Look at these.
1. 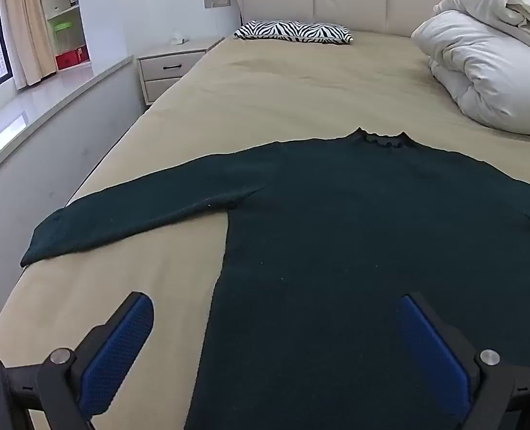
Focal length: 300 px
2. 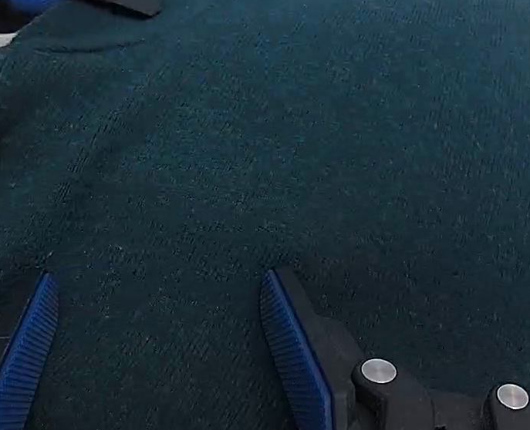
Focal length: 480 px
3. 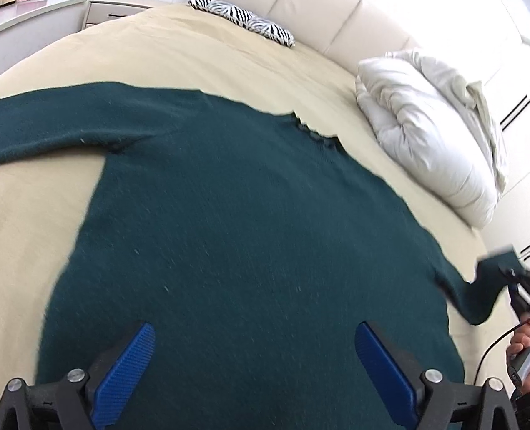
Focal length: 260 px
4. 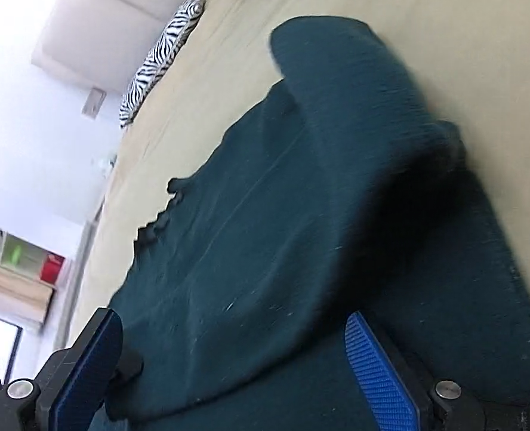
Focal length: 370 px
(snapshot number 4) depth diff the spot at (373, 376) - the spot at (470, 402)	26 mm
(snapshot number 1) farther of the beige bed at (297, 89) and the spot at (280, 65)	The spot at (280, 65)
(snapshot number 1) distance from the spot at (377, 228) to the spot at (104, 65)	1726 mm
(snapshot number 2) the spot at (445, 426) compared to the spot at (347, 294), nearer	The spot at (445, 426)
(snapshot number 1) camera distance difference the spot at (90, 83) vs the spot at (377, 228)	865 mm
